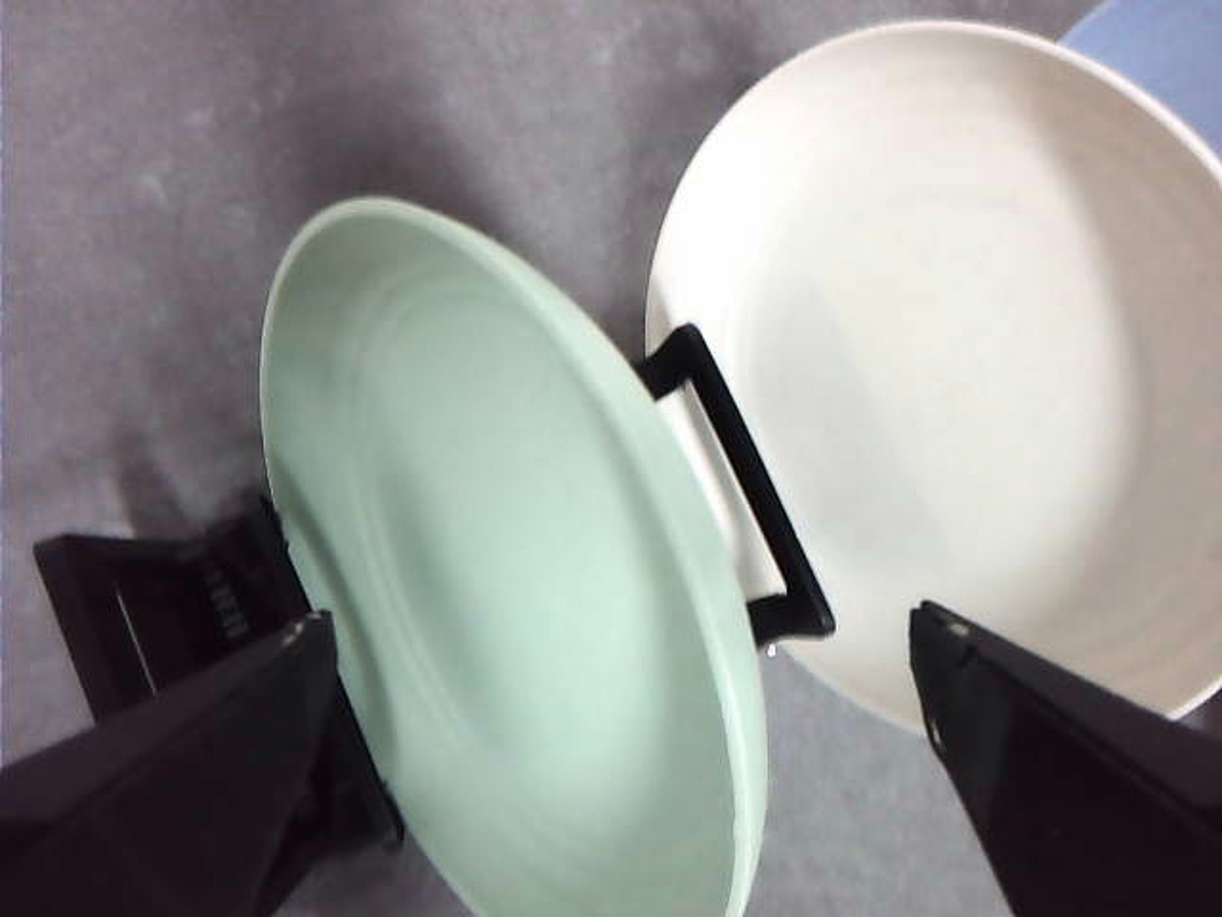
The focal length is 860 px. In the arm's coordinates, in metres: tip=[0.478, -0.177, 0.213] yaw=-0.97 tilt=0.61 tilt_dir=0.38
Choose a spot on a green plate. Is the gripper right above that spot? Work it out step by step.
Green plate: at (499, 595)
Where the gripper would land: (571, 647)
Offset right in the image ≈ -0.019 m
Offset up in the image ≈ 0.015 m
Image right, in the arm's axes = (cos(yaw), sin(yaw)) = (cos(-0.97), sin(-0.97)) = (0.565, -0.825)
Image up, in the arm's axes = (-sin(yaw), cos(yaw)) = (0.825, 0.565)
Move = offset right · image right + offset up · image up = -0.019 · (0.565, -0.825) + 0.015 · (0.825, 0.565) = (0.002, 0.024) m
Target = tip + move = (0.478, -0.177) + (0.002, 0.024) = (0.480, -0.153) m
Length of the move = √(0.002² + 0.024²) = 0.024 m
Lined up (within 0.02 m)? 0.024 ≥ 0.02, so no
